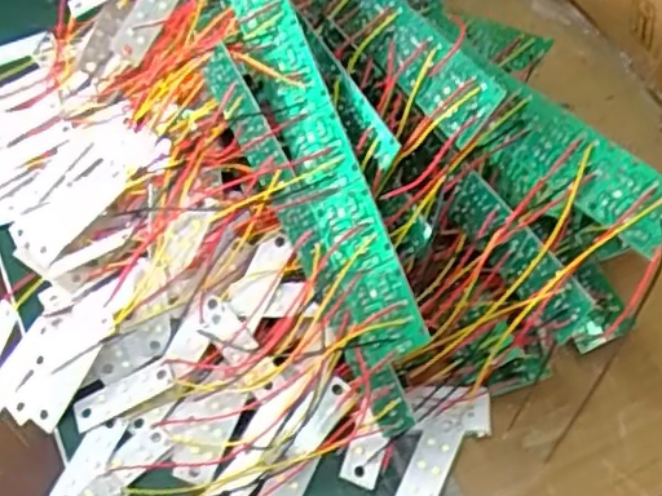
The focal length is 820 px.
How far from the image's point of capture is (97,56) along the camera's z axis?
1.464ft

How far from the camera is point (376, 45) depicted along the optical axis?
0.347 meters

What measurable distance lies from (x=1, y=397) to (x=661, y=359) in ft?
0.978

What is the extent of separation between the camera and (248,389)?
346mm

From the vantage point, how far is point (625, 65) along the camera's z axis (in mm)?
456

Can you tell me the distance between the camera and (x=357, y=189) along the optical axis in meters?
0.316

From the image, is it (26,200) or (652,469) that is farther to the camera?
(26,200)

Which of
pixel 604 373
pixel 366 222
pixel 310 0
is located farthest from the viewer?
pixel 310 0

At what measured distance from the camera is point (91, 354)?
0.366m

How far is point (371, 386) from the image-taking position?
1.074ft

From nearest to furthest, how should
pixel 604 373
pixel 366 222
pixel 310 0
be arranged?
pixel 366 222 → pixel 604 373 → pixel 310 0

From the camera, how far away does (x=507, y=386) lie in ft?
1.107

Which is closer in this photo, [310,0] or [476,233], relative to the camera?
[476,233]

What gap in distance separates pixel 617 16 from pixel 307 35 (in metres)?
0.197

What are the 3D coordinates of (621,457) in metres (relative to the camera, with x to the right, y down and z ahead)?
(0.119, 0.086, 0.331)

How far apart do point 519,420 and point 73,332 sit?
0.668 feet

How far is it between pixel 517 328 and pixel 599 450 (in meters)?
0.071

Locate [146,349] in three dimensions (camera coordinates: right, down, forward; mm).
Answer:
(-84, 46, 371)

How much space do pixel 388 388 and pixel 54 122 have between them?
24.9 centimetres

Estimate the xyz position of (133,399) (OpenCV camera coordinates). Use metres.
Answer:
(-0.087, 0.067, 0.360)

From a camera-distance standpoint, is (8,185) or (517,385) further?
(8,185)

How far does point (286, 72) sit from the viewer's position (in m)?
0.338

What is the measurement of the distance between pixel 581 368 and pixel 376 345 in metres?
0.103
